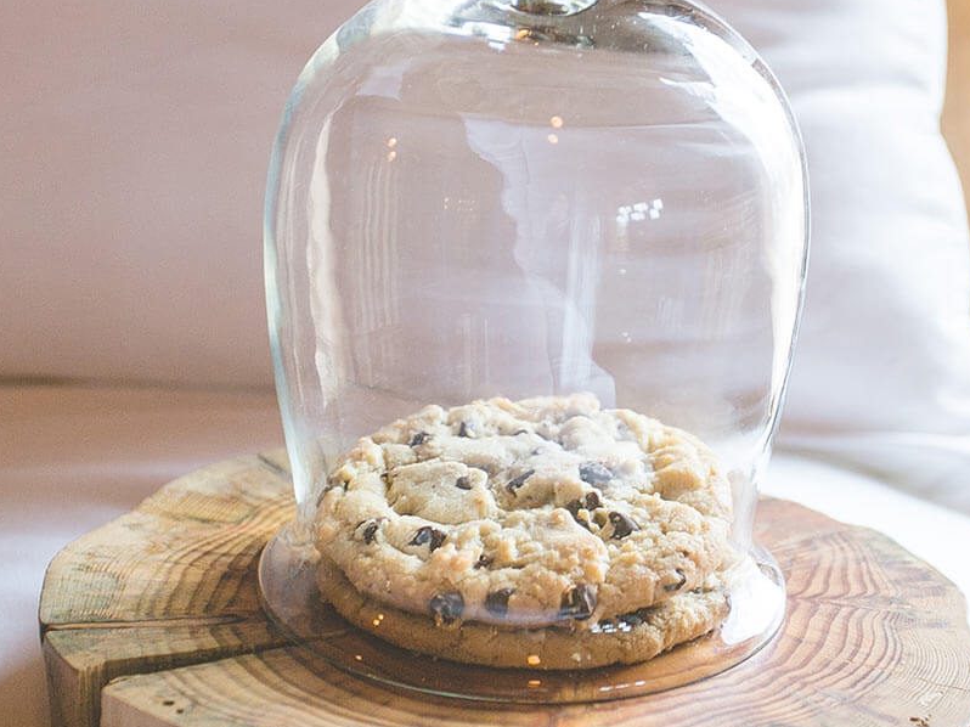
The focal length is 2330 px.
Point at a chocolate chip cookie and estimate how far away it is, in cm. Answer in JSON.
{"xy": [526, 519], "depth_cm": 54.1}
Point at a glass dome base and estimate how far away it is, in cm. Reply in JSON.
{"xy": [507, 682], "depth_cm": 51.2}
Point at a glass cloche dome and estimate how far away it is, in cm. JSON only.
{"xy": [531, 315], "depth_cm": 58.6}
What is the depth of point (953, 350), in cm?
72.9
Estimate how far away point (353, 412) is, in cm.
59.5
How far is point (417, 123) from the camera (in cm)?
56.6
